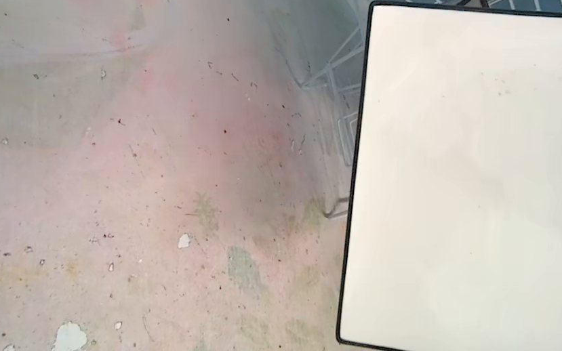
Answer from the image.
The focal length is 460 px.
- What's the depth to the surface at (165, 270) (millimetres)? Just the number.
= 367
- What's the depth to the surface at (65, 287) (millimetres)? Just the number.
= 316
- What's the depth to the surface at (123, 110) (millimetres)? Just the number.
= 369
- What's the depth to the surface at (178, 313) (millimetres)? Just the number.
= 367
